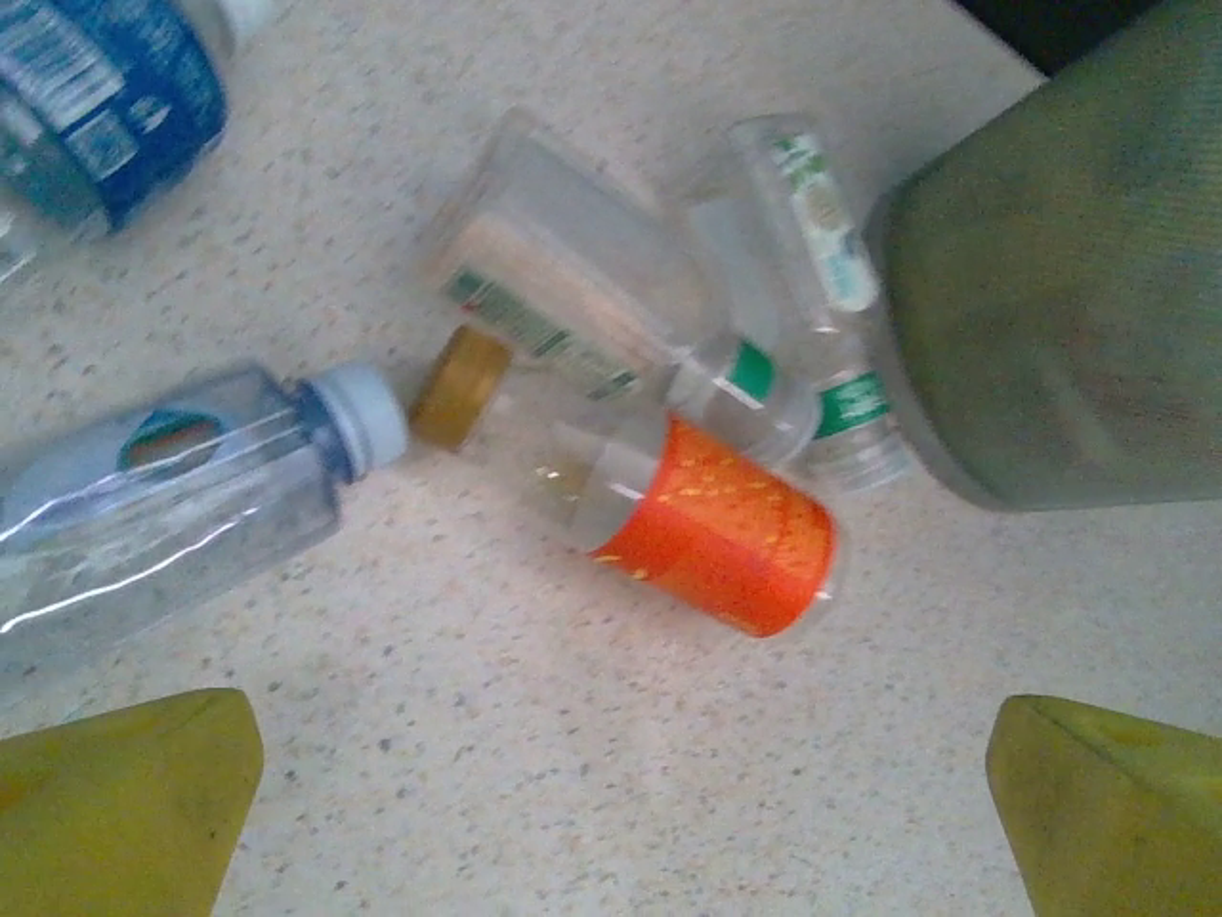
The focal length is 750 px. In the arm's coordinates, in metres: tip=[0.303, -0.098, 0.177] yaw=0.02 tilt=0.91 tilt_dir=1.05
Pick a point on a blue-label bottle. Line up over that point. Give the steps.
Blue-label bottle: pixel (96, 96)
Spot straight below the gripper: (328, 688)
Offset right in the picture: about -0.079 m
Offset up in the picture: about 0.136 m
Picture right, in the arm's axes = (cos(yaw), sin(yaw)) = (cos(0.02), sin(0.02)) = (1.000, 0.020)
Picture up, in the arm's axes = (-sin(yaw), cos(yaw)) = (-0.020, 1.000)
Move = offset right * picture right + offset up * picture up = -0.079 * (1.000, 0.020) + 0.136 * (-0.020, 1.000) = (-0.082, 0.134) m
Goal = tip + move = (0.303, -0.098) + (-0.082, 0.134) = (0.221, 0.036) m
Distance to move = sqrt((-0.082)^2 + 0.134^2) = 0.157 m
Lined up already (within 0.02 m)? 0.157 >= 0.02, so no
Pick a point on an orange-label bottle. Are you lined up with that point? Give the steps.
Orange-label bottle: pixel (716, 528)
Spot straight below the gripper: (328, 688)
Offset right in the picture: about 0.104 m
Offset up in the picture: about 0.052 m
Picture right, in the arm's axes = (cos(yaw), sin(yaw)) = (cos(0.02), sin(0.02)) = (1.000, 0.020)
Picture up, in the arm's axes = (-sin(yaw), cos(yaw)) = (-0.020, 1.000)
Move = offset right * picture right + offset up * picture up = 0.104 * (1.000, 0.020) + 0.052 * (-0.020, 1.000) = (0.103, 0.054) m
Goal = tip + move = (0.303, -0.098) + (0.103, 0.054) = (0.406, -0.044) m
Distance to move = sqrt(0.103^2 + 0.054^2) = 0.116 m
Lined up (within 0.02 m)? 0.116 >= 0.02, so no
